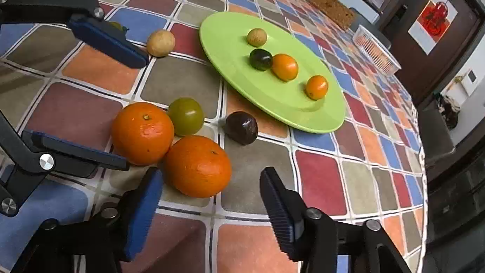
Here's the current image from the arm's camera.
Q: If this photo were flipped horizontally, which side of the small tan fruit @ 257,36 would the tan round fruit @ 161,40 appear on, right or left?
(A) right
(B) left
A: (A)
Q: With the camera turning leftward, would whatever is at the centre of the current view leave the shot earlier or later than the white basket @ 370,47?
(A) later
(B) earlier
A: (A)
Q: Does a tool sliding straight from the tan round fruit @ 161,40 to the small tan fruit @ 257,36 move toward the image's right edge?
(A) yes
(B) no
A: (A)
